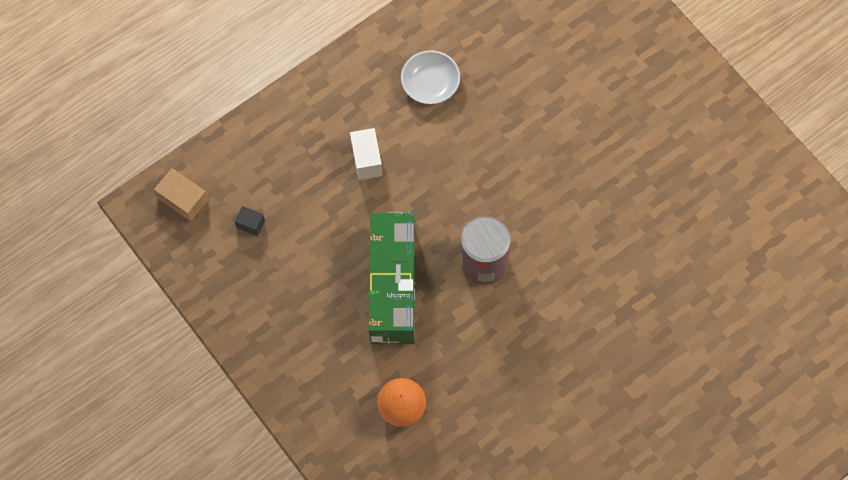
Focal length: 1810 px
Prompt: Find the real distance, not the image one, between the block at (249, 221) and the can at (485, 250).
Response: 38 cm.

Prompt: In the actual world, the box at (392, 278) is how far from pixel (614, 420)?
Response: 40 cm.

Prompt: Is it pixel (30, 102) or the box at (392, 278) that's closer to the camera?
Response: The box at (392, 278).

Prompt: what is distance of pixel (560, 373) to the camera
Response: 275 cm.

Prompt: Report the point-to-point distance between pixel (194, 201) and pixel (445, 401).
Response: 50 cm.

